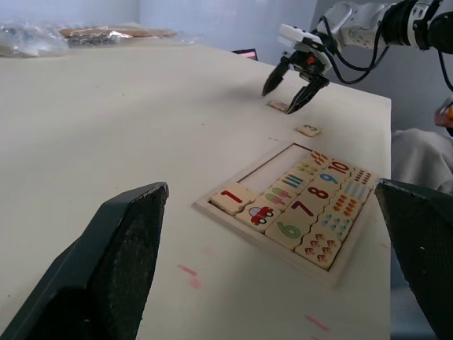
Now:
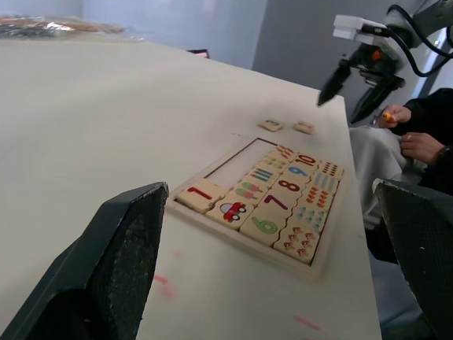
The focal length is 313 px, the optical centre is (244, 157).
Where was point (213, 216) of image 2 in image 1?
[242, 218]
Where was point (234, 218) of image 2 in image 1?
[261, 221]
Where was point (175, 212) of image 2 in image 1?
[209, 213]
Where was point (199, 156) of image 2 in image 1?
[235, 160]
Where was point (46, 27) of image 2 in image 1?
[108, 35]
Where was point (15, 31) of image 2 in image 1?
[83, 40]
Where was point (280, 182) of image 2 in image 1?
[309, 189]
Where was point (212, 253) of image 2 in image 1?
[238, 253]
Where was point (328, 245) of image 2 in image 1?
[349, 254]
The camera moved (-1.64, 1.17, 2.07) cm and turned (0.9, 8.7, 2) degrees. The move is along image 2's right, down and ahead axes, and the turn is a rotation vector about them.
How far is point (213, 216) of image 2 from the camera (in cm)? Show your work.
Match in image 1: (242, 218)
Lens distortion: small
With the camera's turn undone = (242, 218) rotated by (-0.9, -8.7, -2) degrees = (196, 225)
Disparity in x = 196 - 213 = -17 px
Pixels from centre = 196 - 244 = -48 px
Depth = (focal length * move right - pixels from centre * move ahead) / disparity = (313 * (-1.64) - (-48) * 2.07) / (-17) = (-513.32 - (-99.36)) / (-17) = -413.96 / (-17) = 24.4 cm
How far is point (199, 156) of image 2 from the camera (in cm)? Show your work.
Match in image 1: (235, 160)
Lens distortion: small
With the camera's turn undone = (235, 160) rotated by (-0.9, -8.7, -2) degrees = (187, 166)
Disparity in x = 187 - 199 = -12 px
Pixels from centre = 187 - 244 = -57 px
Depth = (focal length * move right - pixels from centre * move ahead) / disparity = (313 * (-1.64) - (-57) * 2.07) / (-12) = (-513.32 - (-117.99)) / (-12) = -395.33 / (-12) = 32.9 cm
